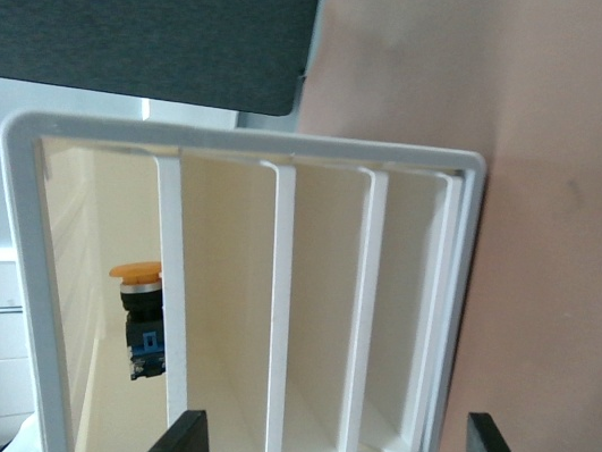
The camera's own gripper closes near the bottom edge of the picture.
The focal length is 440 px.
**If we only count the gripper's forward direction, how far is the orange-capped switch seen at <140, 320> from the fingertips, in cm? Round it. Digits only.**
13

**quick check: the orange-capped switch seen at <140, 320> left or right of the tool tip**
left

